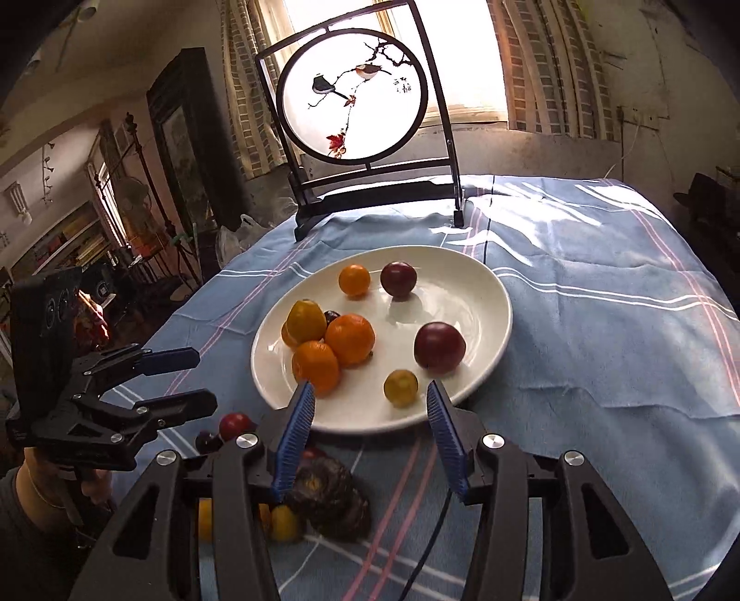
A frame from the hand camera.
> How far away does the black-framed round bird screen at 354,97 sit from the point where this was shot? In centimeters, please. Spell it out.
Forty-three centimetres
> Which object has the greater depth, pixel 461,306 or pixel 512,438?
Pixel 461,306
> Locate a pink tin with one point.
Not visible
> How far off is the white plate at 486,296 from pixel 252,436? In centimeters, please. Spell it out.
Twenty-five centimetres
